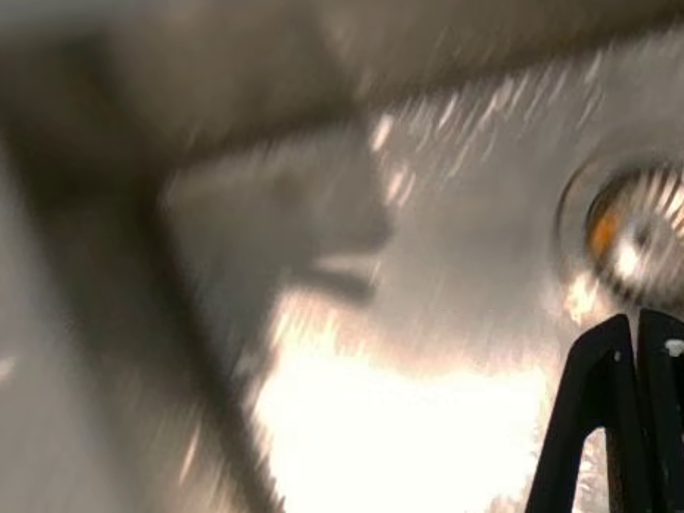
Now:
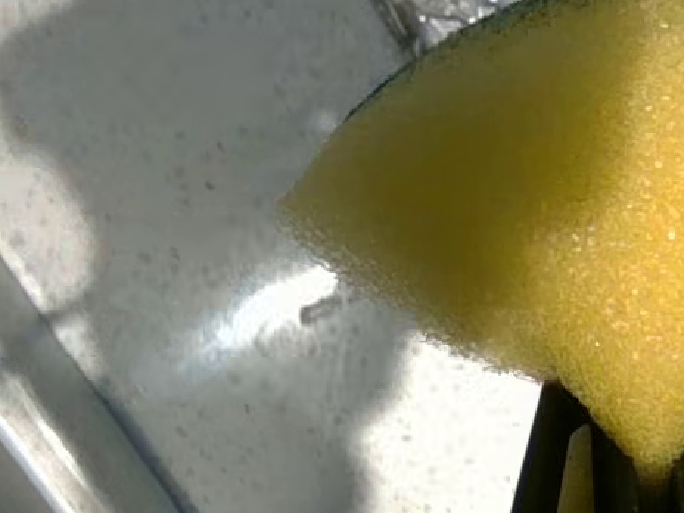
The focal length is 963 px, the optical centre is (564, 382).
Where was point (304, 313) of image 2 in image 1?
out of view
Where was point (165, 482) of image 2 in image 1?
out of view
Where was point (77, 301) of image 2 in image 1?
out of view
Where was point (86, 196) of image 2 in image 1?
out of view
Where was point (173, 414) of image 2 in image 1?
out of view
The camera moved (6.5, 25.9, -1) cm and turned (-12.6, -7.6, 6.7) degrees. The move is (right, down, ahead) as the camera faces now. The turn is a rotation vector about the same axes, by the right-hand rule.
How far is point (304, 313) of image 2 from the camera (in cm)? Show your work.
In image 1: out of view, so can't triangulate
Depth ~ 34.7 cm
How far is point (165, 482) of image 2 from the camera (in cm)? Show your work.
In image 1: out of view, so can't triangulate
Depth ~ 35.4 cm
